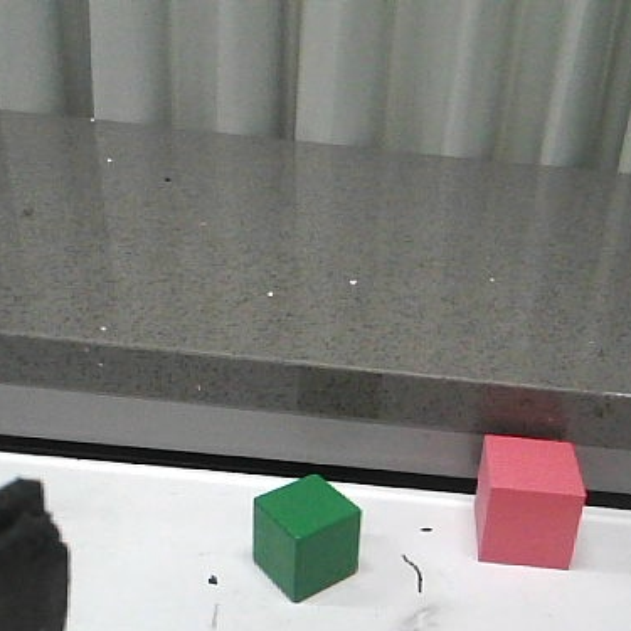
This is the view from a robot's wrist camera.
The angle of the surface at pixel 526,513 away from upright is 1°.
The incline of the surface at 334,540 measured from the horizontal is 87°.
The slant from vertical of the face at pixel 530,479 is 88°.
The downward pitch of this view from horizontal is 25°.
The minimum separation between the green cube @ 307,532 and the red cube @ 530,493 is 3.1 inches.
